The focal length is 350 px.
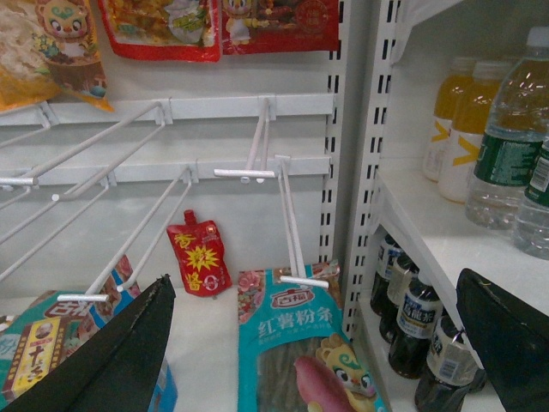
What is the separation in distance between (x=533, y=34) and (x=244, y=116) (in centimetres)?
36.2

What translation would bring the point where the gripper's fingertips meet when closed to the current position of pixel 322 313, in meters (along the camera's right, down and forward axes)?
(0.057, 0.140, 0.460)

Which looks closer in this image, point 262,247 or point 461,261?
point 461,261

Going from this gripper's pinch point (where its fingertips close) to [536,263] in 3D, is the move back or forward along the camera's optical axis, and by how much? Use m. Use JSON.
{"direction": "forward", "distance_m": 0.268}

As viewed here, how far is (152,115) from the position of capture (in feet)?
1.616

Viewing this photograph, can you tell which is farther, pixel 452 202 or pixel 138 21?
pixel 452 202

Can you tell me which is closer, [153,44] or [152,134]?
[153,44]

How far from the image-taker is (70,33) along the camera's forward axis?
0.415 meters

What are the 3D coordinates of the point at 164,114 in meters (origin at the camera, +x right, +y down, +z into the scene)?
(-0.168, -0.142, 0.491)

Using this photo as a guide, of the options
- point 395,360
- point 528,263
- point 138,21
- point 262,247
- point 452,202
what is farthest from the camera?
point 262,247

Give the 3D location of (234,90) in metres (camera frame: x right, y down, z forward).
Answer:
(-0.070, -0.182, 0.510)

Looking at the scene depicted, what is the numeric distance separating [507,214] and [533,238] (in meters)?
0.046

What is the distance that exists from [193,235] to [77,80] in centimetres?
29.9

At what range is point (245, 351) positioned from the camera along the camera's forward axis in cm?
53.8

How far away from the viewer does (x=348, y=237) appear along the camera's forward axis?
2.275 feet

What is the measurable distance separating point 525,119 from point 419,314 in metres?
0.290

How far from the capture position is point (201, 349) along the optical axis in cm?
56.4

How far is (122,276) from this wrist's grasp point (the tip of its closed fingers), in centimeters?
37.2

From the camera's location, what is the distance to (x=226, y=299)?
665 millimetres

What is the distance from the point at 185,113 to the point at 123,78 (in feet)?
0.325

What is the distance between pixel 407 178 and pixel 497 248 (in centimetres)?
20.2

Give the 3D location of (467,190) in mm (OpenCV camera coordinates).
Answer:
(240, -30, 445)

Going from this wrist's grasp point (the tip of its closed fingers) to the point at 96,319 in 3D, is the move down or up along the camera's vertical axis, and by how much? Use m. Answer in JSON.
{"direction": "down", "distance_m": 0.088}

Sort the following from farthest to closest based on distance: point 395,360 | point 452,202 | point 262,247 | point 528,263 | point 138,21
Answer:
point 262,247 → point 395,360 → point 452,202 → point 138,21 → point 528,263

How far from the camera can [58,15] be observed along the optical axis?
1.327ft

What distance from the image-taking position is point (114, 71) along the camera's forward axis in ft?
1.586

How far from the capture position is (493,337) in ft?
0.282
